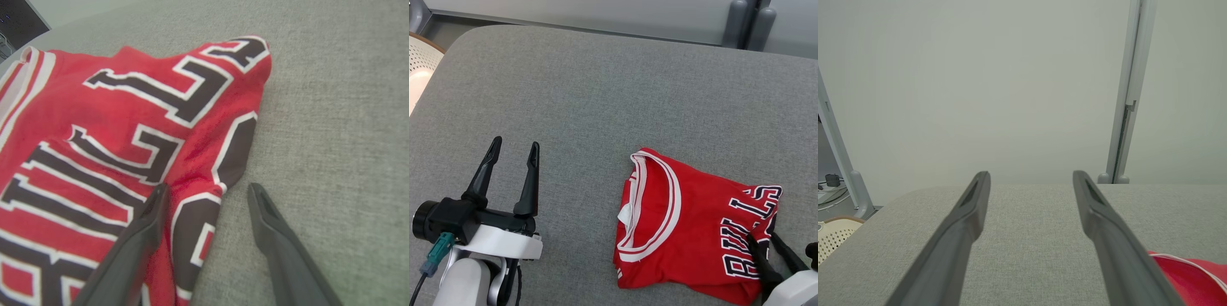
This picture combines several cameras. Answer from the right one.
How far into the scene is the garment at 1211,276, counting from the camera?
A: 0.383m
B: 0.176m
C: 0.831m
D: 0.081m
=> B
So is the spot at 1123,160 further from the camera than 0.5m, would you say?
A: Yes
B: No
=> A
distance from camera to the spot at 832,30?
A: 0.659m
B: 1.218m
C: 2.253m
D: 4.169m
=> A
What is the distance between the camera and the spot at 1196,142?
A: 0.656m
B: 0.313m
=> A
